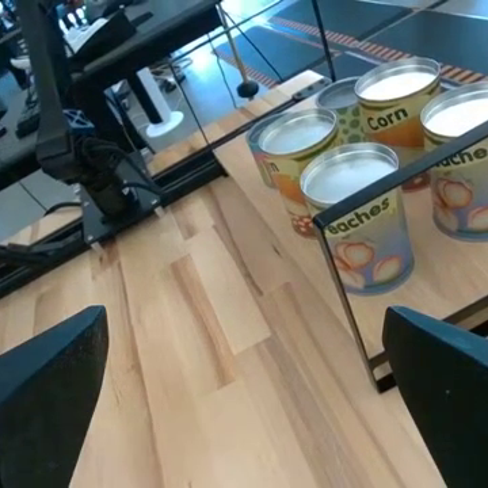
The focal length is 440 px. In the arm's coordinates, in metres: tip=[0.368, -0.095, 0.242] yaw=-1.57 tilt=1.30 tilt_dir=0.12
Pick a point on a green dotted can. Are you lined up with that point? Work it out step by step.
Green dotted can: at (332, 94)
Going straight down, the gripper lands: below the image
Error right in the image ≈ 0.078 m
Error up in the image ≈ 0.385 m
Image right, in the arm's axes = (cos(yaw), sin(yaw)) = (cos(-1.57), sin(-1.57)) = (0.001, -1.000)
Image up, in the arm's axes = (-sin(yaw), cos(yaw)) = (1.000, 0.001)
Move = error right · image right + error up · image up = 0.078 · (0.001, -1.000) + 0.385 · (1.000, 0.001) = (0.385, -0.078) m
Target = tip + move = (0.368, -0.095) + (0.385, -0.078) = (0.753, -0.173) m
Distance to move = √(0.385² + (-0.078)²) = 0.393 m
Lined up (within 0.02 m)? 0.393 ≥ 0.02, so no
